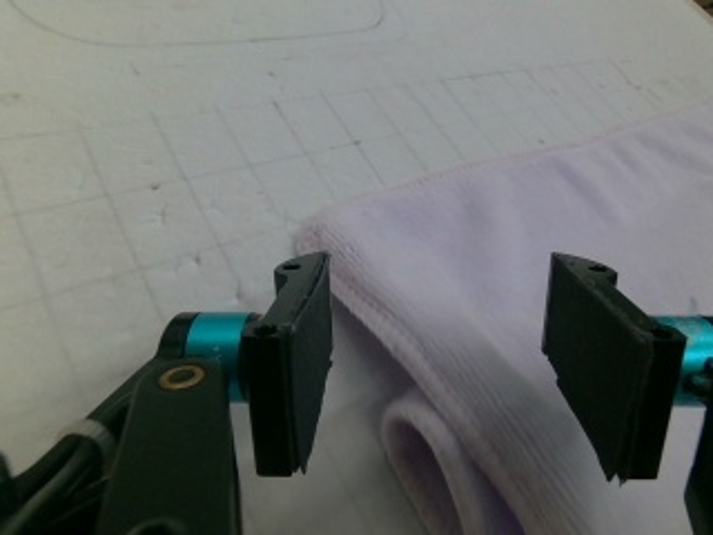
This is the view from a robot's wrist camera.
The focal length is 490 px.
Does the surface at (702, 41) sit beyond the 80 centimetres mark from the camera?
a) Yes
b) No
b

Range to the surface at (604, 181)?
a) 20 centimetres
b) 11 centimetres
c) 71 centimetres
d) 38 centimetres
a

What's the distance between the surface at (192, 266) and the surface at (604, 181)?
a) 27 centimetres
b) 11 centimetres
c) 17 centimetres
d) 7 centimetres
c

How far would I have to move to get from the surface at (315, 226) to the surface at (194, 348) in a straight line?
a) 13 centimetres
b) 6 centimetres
b

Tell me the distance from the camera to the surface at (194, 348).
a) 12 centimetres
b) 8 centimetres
b

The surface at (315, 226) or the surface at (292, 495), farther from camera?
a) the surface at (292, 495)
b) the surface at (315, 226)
b

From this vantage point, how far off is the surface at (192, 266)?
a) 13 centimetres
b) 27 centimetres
a

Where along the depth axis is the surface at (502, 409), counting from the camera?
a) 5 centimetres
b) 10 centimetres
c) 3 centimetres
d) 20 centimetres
b

